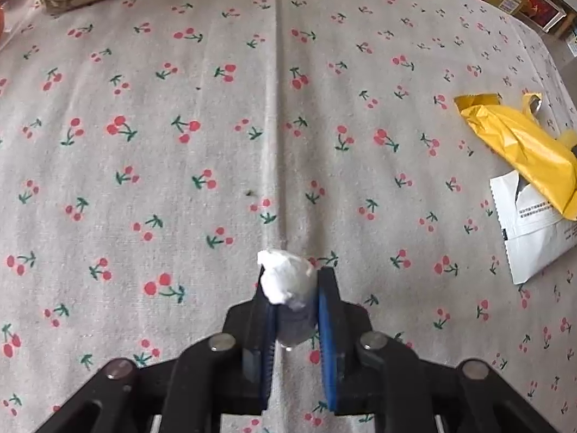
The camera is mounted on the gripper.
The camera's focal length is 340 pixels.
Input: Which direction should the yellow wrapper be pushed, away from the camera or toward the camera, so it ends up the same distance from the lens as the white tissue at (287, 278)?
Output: toward the camera
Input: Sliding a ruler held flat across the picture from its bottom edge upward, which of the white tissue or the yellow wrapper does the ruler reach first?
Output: the white tissue
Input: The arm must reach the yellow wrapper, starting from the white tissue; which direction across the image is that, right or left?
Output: right
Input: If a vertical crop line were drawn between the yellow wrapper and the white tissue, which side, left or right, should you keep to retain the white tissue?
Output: left
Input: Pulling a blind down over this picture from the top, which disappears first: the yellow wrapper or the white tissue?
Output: the yellow wrapper
